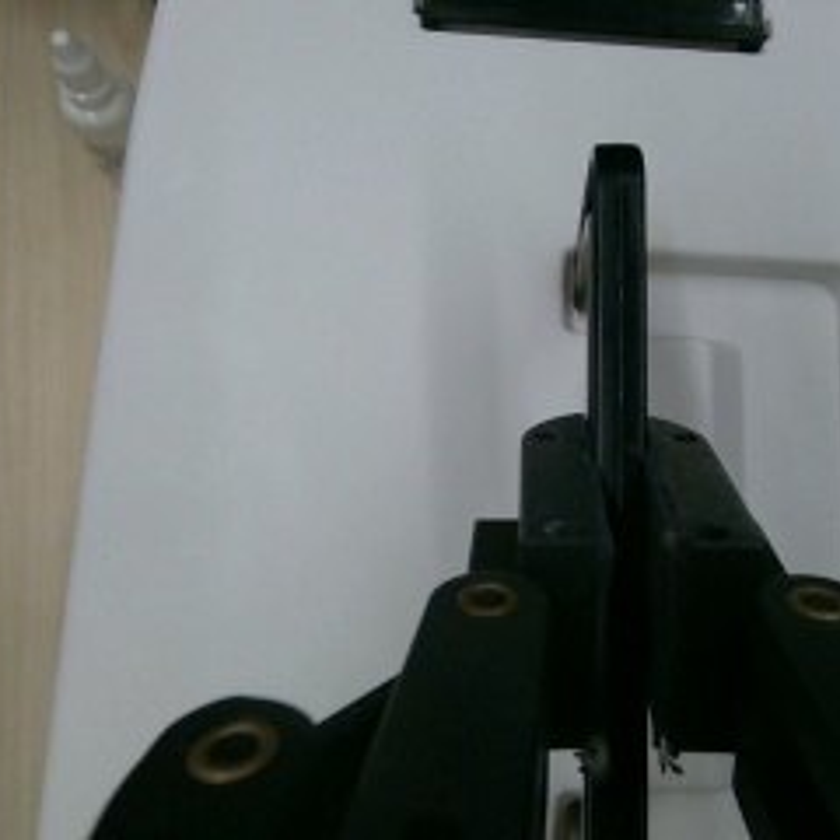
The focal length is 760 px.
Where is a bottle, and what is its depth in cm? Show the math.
Position in the image: (96, 96)
Edge pixels: (68, 118), (113, 73)
Apparent span = √((113 - 68)² + (118 - 73)²) = 64 px
Real span ≈ 2.7 cm
Depth = focal length · real span / apparent span = 760 · 2.7 / 64 = 32.1 cm
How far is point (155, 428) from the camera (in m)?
0.114
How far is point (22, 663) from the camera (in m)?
0.309
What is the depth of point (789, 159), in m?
0.142
